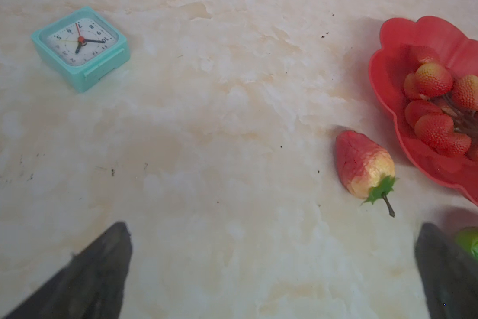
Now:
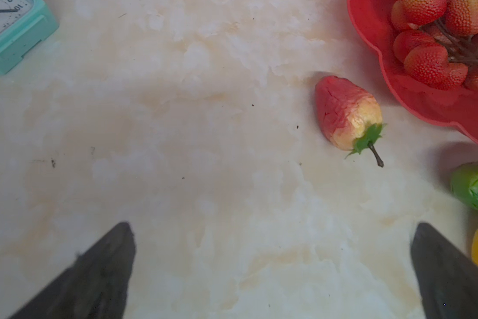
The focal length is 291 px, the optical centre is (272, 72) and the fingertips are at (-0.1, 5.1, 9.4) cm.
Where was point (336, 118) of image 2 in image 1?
[355, 167]
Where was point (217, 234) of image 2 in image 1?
[243, 258]
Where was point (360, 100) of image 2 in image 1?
[377, 154]
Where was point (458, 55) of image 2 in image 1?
[463, 127]
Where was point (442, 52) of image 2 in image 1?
[449, 121]
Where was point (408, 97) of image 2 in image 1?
[418, 158]
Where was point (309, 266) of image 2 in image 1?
[322, 302]
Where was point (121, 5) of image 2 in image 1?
[179, 48]
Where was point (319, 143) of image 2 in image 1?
[337, 189]
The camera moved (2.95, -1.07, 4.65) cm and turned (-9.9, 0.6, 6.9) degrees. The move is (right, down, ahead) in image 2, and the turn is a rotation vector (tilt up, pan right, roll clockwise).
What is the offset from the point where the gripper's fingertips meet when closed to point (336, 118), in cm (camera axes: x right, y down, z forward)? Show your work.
Same point in image 1: (355, 167)
Lens distortion: small
Without the rotation = (355, 167) rotated by (9.9, -0.6, -6.9) degrees = (356, 104)
Shift in x = 356 − 336 = 20 px
Pixels from centre = 356 − 272 = 84 px
Depth = (focal length × move right − pixels from centre × move ahead) ÷ shift = (291 × 2.95 − 84 × 4.65) ÷ 20 = (858.45 − 390.6) ÷ 20 = 467.85 ÷ 20 = 23.4 cm
Right of the camera ≈ 5.2 cm
Down from the camera ≈ 3.4 cm
Offset = (right, down, depth) − fingertips = (5.2, 3.4, 23.4) − (-0.1, 5.1, 9.4) = (5.3, -1.7, 14.0) cm
Between the fingers? no
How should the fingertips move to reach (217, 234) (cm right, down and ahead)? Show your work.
Same point in image 1: (243, 258)
Lens distortion: small
Without the rotation = (243, 258) rotated by (9.9, -0.6, -6.9) degrees = (260, 196)
Shift in x = 260 − 217 = 43 px
Pixels from centre = 260 − 272 = -12 px
Depth = (focal length × move right − pixels from centre × move ahead) ÷ shift = (291 × 2.95 − (-12) × 4.65) ÷ 43 = (858.45 − (-55.8)) ÷ 43 = 914.25 ÷ 43 = 21.3 cm
Right of the camera ≈ -4.0 cm
Down from the camera ≈ 11.0 cm
Offset = (right, down, depth) − fingertips = (-4.0, 11.0, 21.3) − (-0.1, 5.1, 9.4) = (-3.9, 5.9, 11.9) cm
Between the fingers? no
